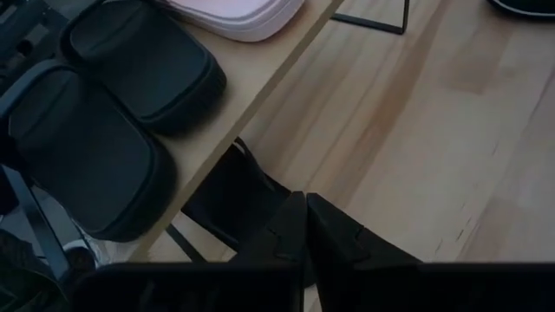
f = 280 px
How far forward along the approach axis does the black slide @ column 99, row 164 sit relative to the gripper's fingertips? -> 9.0cm.
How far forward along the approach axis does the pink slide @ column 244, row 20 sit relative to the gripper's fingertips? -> 14.2cm.
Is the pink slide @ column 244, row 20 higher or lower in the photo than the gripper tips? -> Higher.
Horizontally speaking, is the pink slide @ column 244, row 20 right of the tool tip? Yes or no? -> No.
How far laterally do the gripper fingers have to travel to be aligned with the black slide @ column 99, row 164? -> Left by 14.0cm.
